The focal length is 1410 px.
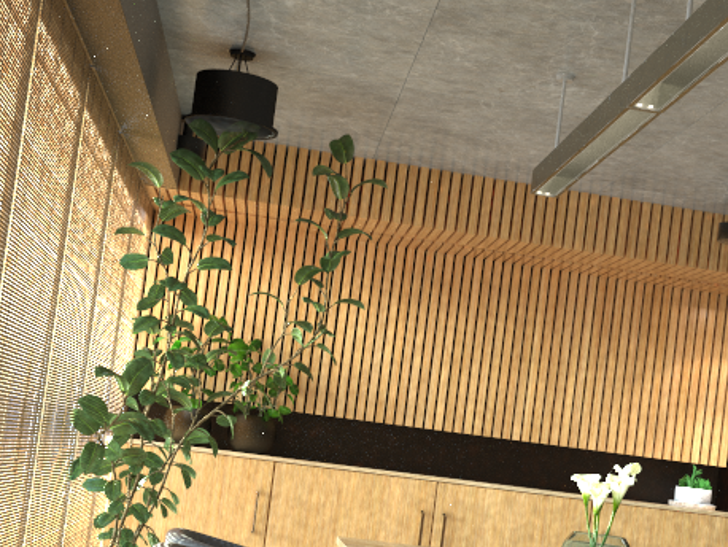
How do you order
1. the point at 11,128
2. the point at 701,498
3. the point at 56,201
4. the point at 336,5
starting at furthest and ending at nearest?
1. the point at 701,498
2. the point at 336,5
3. the point at 56,201
4. the point at 11,128

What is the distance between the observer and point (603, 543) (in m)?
5.35

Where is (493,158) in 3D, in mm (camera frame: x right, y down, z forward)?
(893, -786, 9740)

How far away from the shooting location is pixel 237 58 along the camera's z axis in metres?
8.06

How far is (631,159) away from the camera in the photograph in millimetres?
9197

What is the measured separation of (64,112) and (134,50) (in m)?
0.47

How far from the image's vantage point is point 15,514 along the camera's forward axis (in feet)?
21.0

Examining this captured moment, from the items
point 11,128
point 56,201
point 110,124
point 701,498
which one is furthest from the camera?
point 701,498

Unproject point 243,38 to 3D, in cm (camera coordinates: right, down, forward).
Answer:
(-63, -124, 777)

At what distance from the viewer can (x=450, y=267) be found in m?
11.4

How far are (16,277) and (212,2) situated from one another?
2.10m

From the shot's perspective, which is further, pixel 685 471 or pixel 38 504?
pixel 685 471

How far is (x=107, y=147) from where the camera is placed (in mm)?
8036

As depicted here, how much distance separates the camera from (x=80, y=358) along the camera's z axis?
314 inches

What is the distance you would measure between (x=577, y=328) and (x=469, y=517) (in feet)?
6.24

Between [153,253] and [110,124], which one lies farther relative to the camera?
[153,253]

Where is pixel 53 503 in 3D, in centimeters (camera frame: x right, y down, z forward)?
(-166, 124, 765)

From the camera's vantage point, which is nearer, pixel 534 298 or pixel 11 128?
pixel 11 128

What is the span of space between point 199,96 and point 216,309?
3.62 metres

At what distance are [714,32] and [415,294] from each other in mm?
6854

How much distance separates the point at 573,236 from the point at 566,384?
157cm

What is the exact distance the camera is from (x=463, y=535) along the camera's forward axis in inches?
417

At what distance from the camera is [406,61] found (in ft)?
25.3
